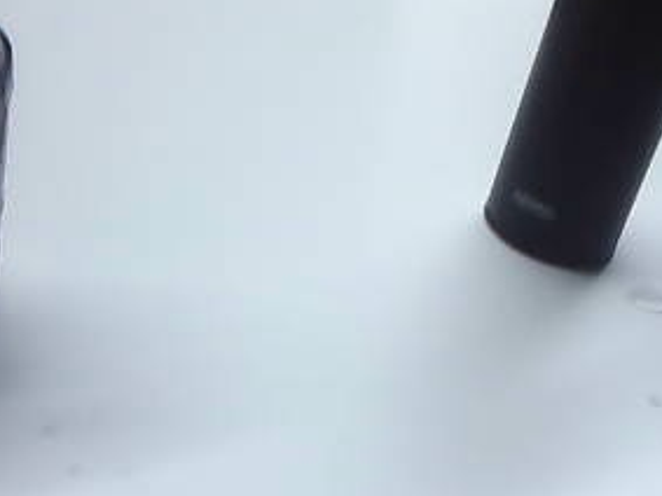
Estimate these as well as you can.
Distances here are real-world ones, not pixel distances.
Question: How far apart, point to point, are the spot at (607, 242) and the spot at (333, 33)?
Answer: 25 cm.

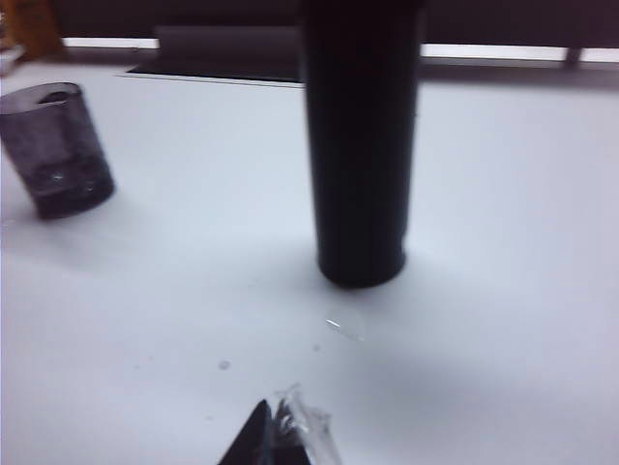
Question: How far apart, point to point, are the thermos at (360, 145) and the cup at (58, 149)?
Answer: 28 cm.

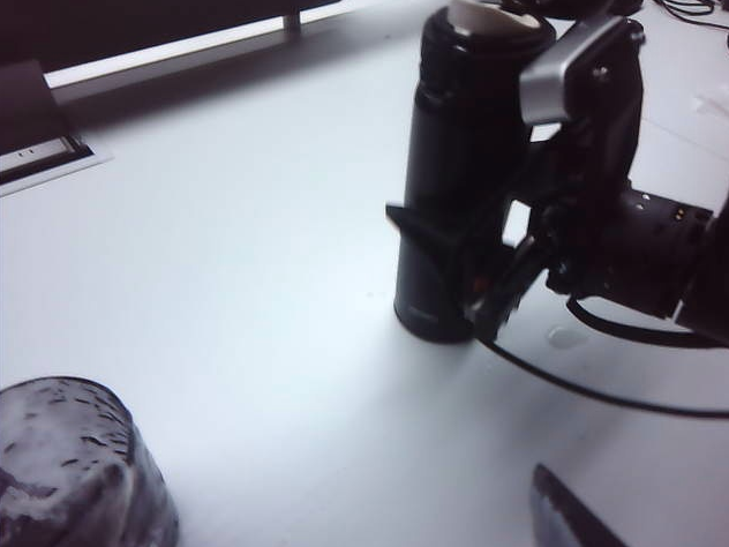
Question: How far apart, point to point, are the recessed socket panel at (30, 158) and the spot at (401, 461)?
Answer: 43 cm.

